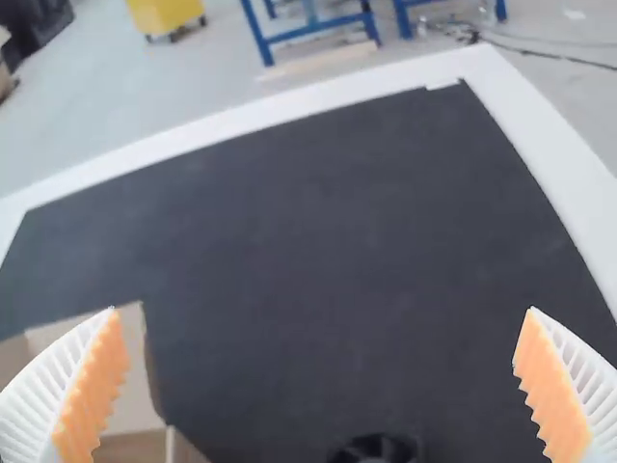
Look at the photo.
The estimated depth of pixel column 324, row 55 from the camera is 305.8 cm.
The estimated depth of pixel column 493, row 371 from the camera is 49.0 cm.
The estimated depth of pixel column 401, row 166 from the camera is 78.2 cm.
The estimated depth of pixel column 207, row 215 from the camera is 82.7 cm.
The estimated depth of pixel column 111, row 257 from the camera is 82.2 cm.
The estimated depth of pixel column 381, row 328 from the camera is 57.4 cm.
